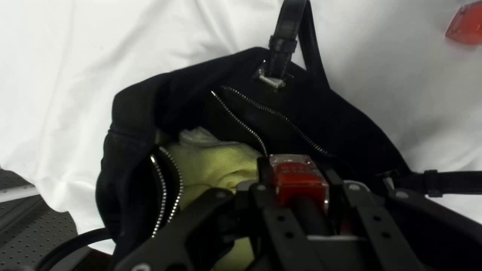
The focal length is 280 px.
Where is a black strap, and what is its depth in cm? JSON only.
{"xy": [434, 183], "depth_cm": 19.2}
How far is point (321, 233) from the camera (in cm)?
10.9
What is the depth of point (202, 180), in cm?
26.3
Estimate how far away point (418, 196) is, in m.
0.119
